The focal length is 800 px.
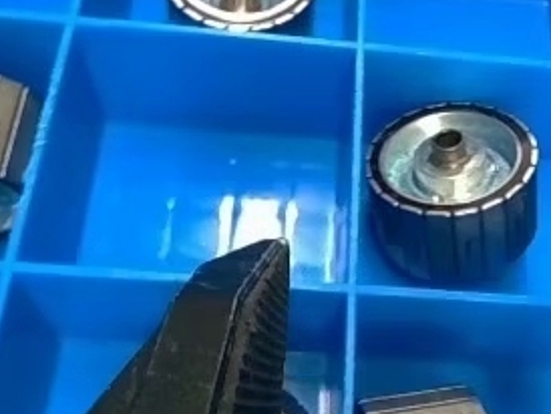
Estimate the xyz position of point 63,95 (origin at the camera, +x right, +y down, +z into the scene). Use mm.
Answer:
(-39, -21, 151)

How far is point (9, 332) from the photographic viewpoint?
0.431ft

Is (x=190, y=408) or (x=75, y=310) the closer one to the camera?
(x=190, y=408)

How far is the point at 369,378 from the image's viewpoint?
15.7cm

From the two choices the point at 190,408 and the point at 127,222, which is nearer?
the point at 190,408

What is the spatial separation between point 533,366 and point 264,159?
7.3 centimetres

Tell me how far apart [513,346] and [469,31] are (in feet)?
0.28

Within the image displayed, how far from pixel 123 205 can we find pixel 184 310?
0.10 metres

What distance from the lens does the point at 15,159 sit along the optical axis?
5.84 inches

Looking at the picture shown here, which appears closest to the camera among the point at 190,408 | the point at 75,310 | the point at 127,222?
the point at 190,408

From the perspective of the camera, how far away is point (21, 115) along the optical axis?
15.1 cm

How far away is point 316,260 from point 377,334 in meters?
0.03

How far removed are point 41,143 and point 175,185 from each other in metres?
0.04

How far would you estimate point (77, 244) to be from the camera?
0.17 metres

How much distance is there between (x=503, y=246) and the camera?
0.15 m

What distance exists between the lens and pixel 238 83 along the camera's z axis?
16.6 centimetres

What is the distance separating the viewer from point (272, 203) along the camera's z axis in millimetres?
176

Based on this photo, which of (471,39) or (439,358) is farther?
(471,39)

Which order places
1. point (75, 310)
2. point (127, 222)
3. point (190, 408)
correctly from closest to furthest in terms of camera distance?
point (190, 408) < point (75, 310) < point (127, 222)

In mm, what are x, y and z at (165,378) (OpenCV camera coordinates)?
(-10, 16, 73)

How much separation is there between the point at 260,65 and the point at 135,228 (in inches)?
1.72

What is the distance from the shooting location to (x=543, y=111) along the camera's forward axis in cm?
16.7

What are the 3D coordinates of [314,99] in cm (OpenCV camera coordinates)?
(0.9, -2.3, 16.9)
